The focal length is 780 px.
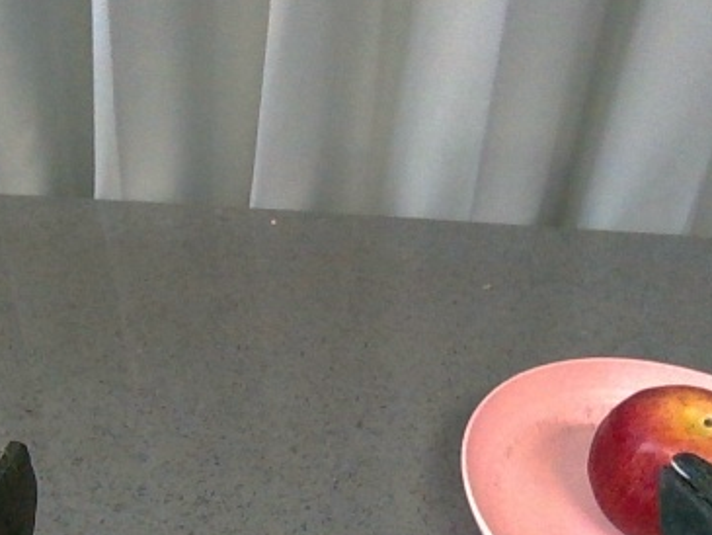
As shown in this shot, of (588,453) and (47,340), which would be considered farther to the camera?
(47,340)

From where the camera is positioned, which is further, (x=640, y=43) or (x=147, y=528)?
(x=640, y=43)

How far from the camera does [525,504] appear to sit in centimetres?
41.5

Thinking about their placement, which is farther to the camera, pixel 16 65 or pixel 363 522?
pixel 16 65

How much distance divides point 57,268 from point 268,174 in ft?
0.685

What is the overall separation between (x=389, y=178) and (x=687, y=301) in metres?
0.270

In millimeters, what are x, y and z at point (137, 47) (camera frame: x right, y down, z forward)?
(-185, -185, 652)

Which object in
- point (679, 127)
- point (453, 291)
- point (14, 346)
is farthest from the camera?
point (679, 127)

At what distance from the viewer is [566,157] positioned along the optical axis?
72.1 cm

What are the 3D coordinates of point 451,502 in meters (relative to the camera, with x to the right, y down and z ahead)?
(0.051, 0.126, 0.419)

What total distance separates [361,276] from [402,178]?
0.134 meters

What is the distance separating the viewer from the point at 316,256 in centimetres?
65.6

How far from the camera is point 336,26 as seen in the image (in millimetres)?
652

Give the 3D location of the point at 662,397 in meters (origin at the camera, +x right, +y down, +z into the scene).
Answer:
(0.148, 0.063, 0.392)

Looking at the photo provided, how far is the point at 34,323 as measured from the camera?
54.5 cm

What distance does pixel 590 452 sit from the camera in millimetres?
417

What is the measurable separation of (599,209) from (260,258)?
313 mm

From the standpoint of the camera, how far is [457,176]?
70.8 cm

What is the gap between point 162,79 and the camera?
2.215 feet

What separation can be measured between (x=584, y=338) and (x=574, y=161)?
0.697 ft

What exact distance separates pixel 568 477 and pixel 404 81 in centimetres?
37.8

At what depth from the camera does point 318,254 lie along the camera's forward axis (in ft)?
2.166

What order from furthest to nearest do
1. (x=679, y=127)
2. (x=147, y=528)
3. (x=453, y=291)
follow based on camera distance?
1. (x=679, y=127)
2. (x=453, y=291)
3. (x=147, y=528)
